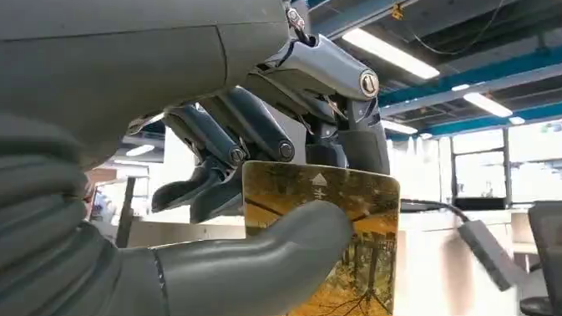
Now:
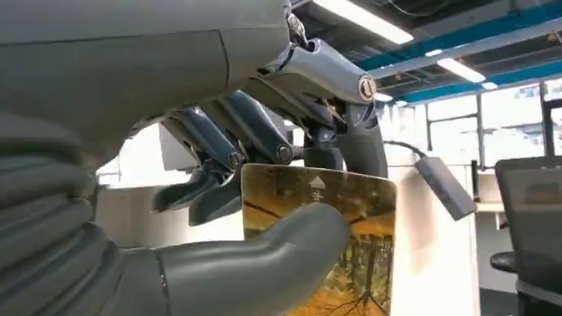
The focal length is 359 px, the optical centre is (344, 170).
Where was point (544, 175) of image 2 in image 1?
out of view
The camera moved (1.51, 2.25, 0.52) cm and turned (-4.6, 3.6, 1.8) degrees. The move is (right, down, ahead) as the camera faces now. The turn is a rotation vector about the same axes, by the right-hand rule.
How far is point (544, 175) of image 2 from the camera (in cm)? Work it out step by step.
Match in image 1: out of view, so can't triangulate
Depth by eye ≈ 98.5 cm
